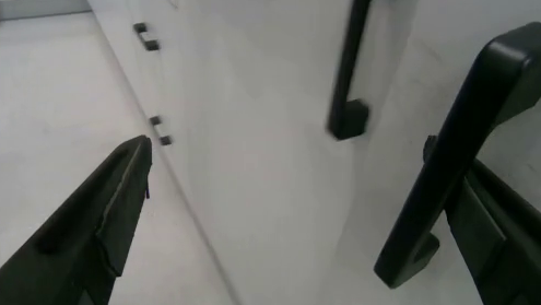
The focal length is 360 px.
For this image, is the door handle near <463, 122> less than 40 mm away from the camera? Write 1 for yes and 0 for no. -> 0
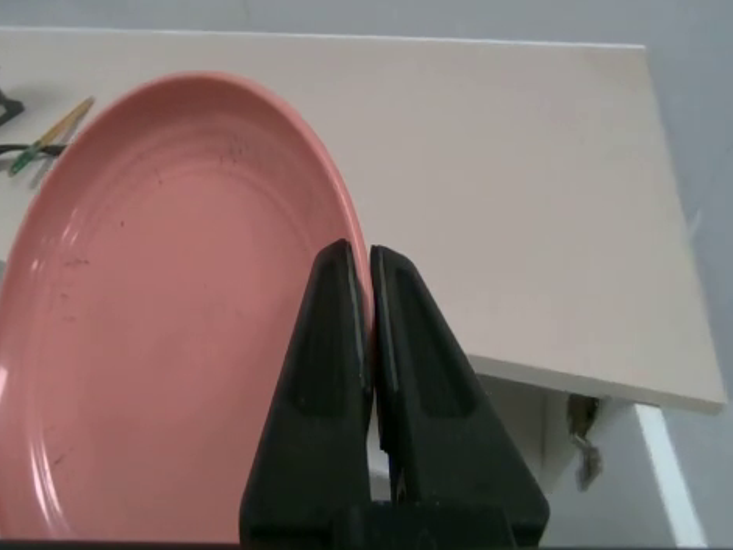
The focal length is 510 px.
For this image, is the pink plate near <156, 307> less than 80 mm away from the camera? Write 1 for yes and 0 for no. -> 0
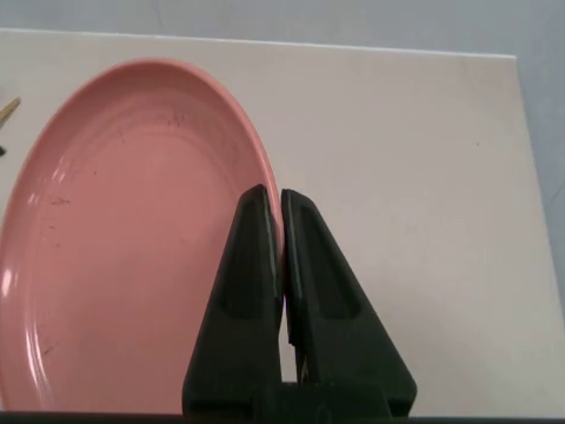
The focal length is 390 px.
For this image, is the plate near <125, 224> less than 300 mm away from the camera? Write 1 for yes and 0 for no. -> 1
